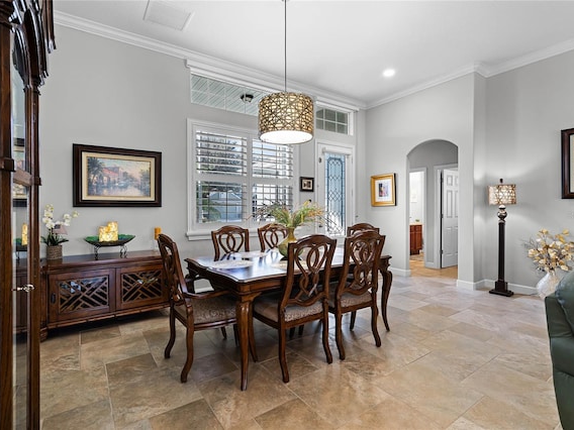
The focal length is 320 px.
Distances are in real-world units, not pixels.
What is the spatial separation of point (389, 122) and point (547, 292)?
3508 millimetres

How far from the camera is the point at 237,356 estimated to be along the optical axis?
257cm

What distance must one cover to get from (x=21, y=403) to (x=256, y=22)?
3.73 meters

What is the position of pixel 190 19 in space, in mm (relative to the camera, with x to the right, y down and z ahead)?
(-1053, -2129, 3414)

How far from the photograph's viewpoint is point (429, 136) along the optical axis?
5.20 meters

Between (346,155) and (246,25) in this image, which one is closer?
(246,25)

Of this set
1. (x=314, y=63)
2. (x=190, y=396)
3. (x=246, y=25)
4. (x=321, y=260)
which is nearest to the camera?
(x=190, y=396)

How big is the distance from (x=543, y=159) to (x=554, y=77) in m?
1.07

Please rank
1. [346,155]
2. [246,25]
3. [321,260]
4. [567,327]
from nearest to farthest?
[567,327] → [321,260] → [246,25] → [346,155]

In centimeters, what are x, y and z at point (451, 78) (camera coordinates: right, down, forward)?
(250, -209, 487)

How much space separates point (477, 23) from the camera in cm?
361

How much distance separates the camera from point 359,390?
2.09 m

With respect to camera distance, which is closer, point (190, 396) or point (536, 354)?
point (190, 396)

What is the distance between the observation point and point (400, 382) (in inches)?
86.5

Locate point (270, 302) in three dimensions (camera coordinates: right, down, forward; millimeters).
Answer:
(-133, 687, 2476)

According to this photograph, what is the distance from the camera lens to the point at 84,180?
3420mm

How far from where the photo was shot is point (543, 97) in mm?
4303

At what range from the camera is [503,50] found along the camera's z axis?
13.9 feet

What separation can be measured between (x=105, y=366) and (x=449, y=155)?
649 cm

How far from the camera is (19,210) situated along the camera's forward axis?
3.35 ft

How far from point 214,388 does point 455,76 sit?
17.1ft

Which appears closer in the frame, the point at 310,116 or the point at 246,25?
the point at 310,116

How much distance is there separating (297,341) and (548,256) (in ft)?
11.5
